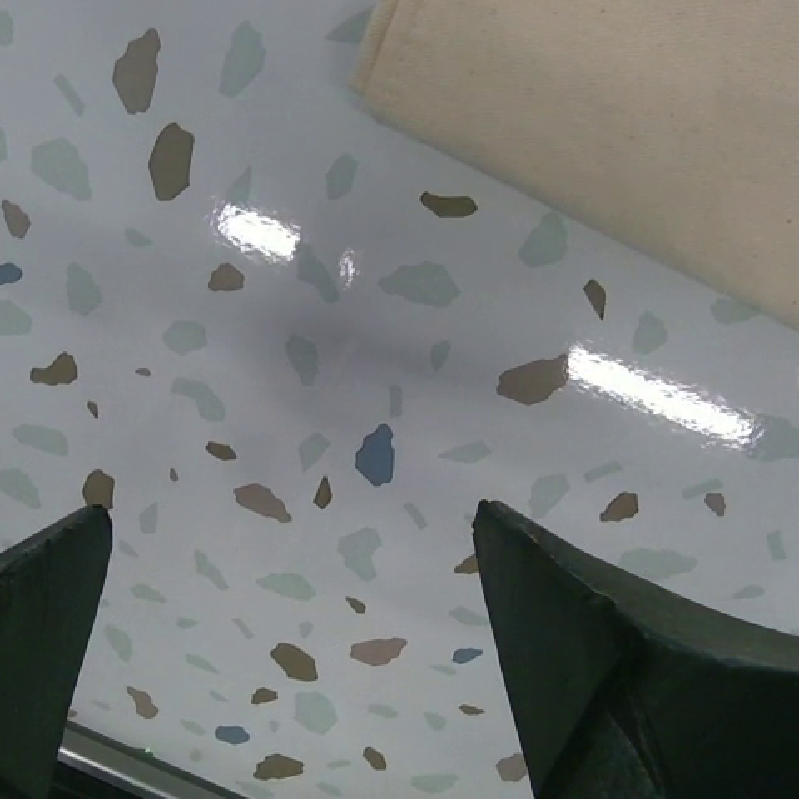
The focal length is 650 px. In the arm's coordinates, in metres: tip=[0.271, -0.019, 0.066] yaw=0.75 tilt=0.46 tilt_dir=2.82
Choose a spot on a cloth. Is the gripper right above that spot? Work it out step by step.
Cloth: at (681, 125)
Where the gripper would land: (340, 410)
Gap right in the image ≈ 0.077 m
Gap up in the image ≈ 0.081 m
Image right, in the arm's axes = (cos(yaw), sin(yaw)) = (cos(0.75), sin(0.75)) = (0.732, 0.682)
Image up, in the arm's axes = (-sin(yaw), cos(yaw)) = (-0.682, 0.732)
Move = gap right × image right + gap up × image up = 0.077 × (0.732, 0.682) + 0.081 × (-0.682, 0.732) = (0.001, 0.112) m
New position = tip + move = (0.271, -0.019) + (0.001, 0.112) = (0.272, 0.093) m
Length of the move = √(0.001² + 0.112²) = 0.112 m
Lined up (within 0.02 m)? 0.112 ≥ 0.02, so no
